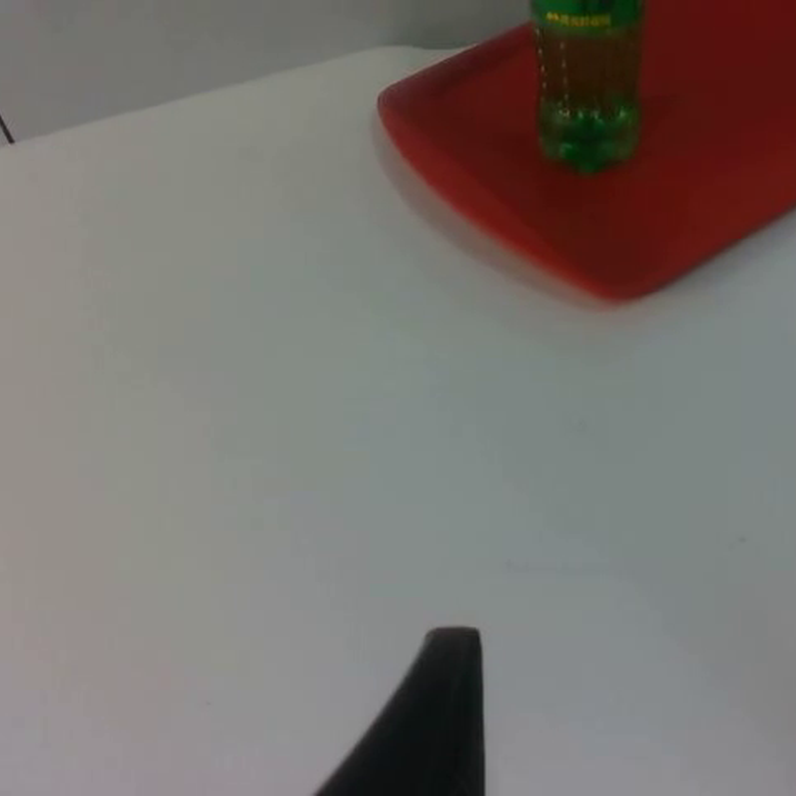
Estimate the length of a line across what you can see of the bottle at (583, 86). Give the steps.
Physical size: about 5.8 cm
Edge pixels: (539, 86), (637, 86)
Size in pixels = 637 - 539 = 98 px
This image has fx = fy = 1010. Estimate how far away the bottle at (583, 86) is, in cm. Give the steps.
Distance = focal length * physical size / size in pixels = 1010 * 5.8 / 98 = 59.8 cm
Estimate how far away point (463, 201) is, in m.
0.590
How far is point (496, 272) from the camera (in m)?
0.583
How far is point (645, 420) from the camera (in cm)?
50.5
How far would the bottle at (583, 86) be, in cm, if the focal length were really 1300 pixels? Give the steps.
Distance = focal length * physical size / size in pixels = 1300 * 5.8 / 98 = 76.9 cm
